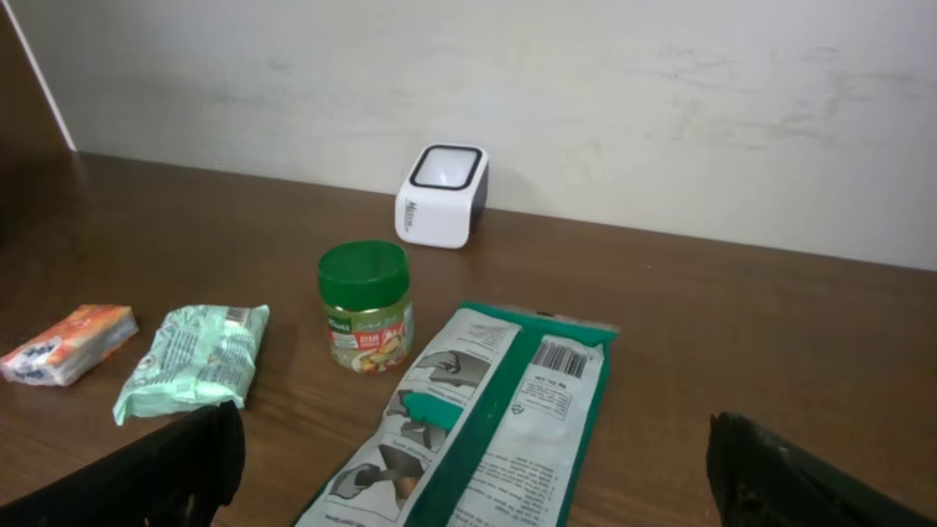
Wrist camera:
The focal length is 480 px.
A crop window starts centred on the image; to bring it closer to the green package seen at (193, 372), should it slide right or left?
Left
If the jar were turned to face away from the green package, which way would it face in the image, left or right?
Right
